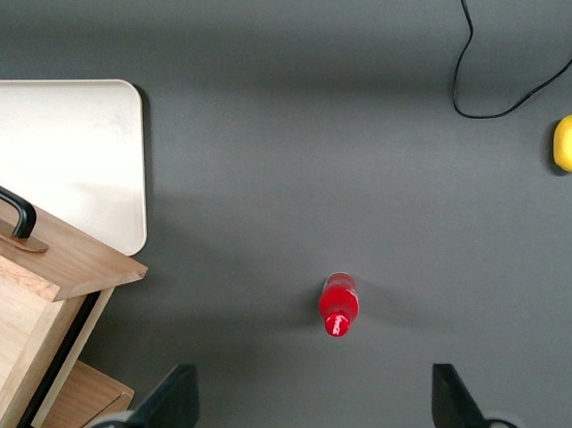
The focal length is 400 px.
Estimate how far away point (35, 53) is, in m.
0.598
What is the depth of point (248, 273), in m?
0.624
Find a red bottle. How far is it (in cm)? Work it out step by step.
Location: (338, 304)
Opposite edges: (318, 304), (359, 304)
Size in pixels = 359 − 318 = 41 px
Actual size ≈ 5.2 cm
Distance = focal length × actual size ÷ size in pixels = 400 × 5.2 ÷ 41 = 50.7 cm
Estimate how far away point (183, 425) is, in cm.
12.9
